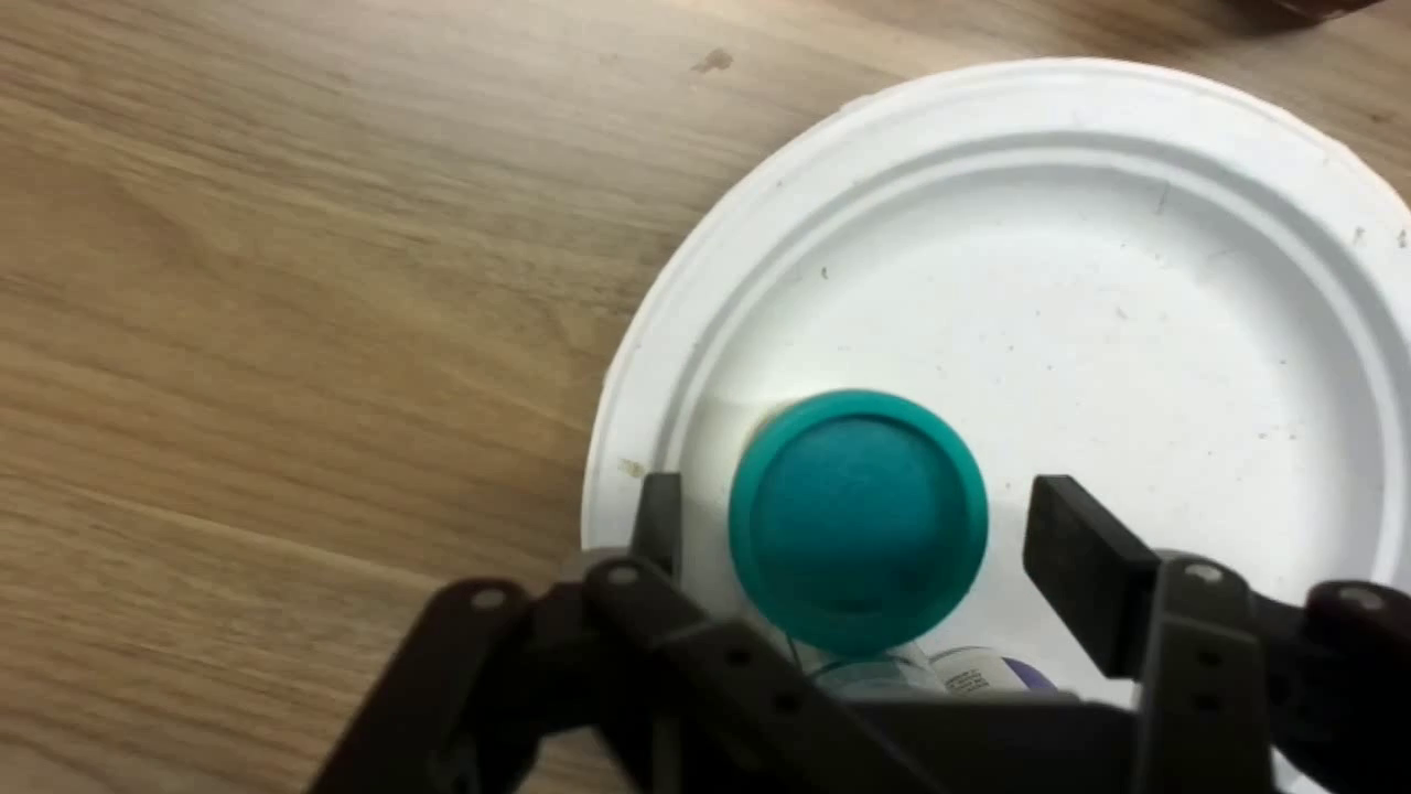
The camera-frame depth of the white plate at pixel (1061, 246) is 20.0 cm.
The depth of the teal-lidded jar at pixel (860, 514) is 17.3 cm.
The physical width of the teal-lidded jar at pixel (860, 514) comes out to 5.5 cm.
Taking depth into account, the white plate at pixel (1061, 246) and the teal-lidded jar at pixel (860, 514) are 8.8 cm apart.
